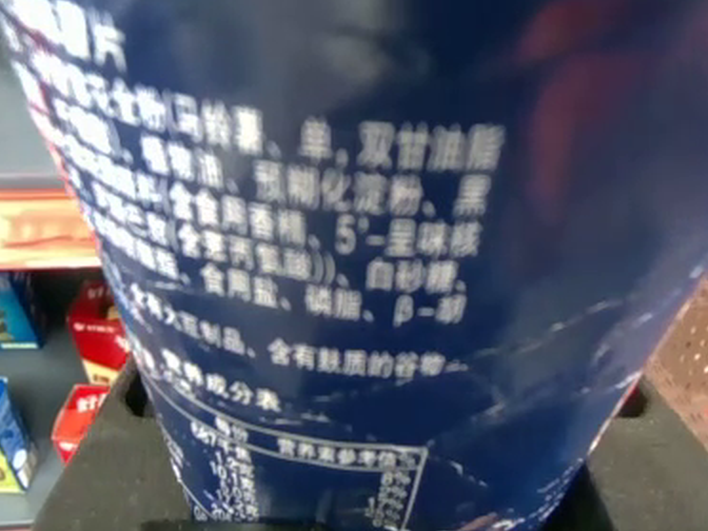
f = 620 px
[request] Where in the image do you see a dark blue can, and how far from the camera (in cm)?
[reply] <379, 233>, 4.1 cm
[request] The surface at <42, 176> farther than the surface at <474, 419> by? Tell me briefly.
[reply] About 24.3 cm.
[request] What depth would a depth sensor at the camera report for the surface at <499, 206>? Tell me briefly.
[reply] 4.0 cm.
